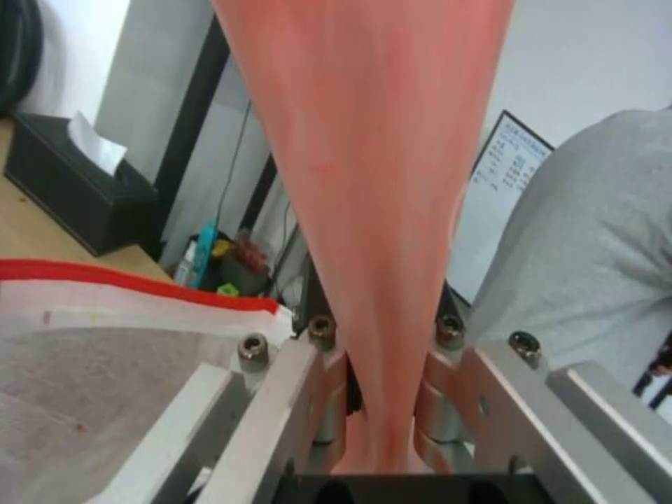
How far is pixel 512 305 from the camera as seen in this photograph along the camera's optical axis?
2.260 feet

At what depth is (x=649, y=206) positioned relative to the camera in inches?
22.13

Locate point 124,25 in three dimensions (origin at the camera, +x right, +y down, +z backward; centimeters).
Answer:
(-42.5, -33.4, -66.0)

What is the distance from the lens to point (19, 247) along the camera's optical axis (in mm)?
506

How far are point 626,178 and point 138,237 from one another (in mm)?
917

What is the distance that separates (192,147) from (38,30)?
307 mm

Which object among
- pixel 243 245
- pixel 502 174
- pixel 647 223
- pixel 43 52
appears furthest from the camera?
pixel 502 174

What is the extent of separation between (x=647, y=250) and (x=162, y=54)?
0.980 meters

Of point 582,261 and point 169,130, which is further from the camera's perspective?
point 169,130

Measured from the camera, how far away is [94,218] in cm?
57.6

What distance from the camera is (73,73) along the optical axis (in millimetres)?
703

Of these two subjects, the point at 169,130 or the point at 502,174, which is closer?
the point at 169,130

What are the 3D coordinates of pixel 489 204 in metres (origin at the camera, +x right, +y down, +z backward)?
(0.806, -0.184, -1.813)

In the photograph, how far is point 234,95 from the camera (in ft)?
3.003

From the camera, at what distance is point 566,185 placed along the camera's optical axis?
67.3 cm

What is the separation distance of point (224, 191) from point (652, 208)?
1.048m

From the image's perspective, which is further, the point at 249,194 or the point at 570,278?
the point at 249,194

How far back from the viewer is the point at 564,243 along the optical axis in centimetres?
64.5

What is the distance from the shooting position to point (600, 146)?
64.2 cm

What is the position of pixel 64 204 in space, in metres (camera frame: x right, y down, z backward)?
(-0.475, -0.060, -0.574)

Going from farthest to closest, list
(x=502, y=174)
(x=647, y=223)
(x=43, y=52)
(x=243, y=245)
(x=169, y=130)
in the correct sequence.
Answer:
(x=502, y=174), (x=243, y=245), (x=169, y=130), (x=43, y=52), (x=647, y=223)

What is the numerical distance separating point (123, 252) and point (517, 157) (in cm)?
173.9

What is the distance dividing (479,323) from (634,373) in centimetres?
26.4
